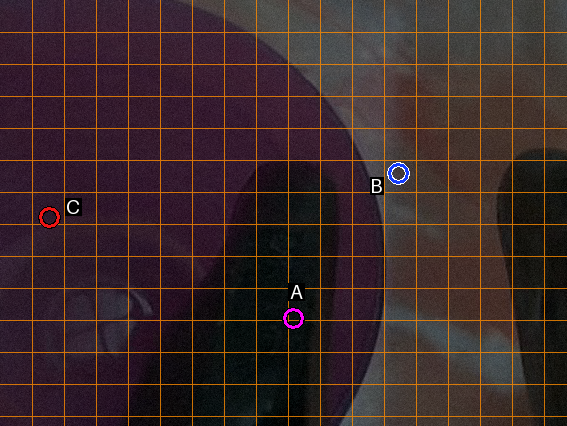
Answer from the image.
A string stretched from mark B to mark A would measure 13.7 cm.
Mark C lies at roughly 14.9 cm from the camera.
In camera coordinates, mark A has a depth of 6.4 cm.
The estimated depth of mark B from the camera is 19.6 cm.
